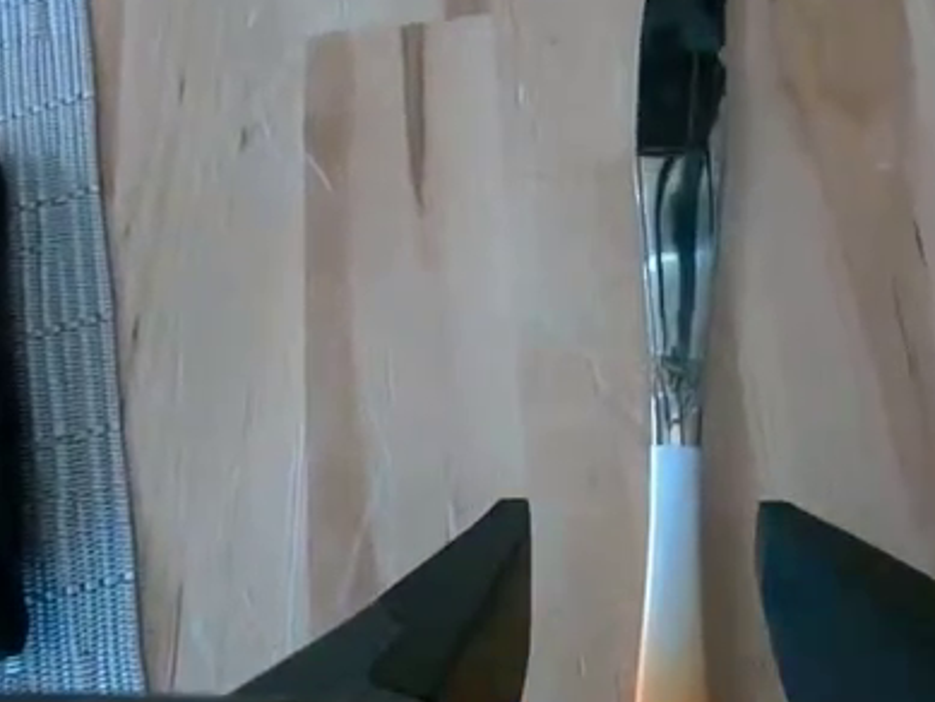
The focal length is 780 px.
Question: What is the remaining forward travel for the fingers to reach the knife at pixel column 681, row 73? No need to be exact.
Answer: 7 cm

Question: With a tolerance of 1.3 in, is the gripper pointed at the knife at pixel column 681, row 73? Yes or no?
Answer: no

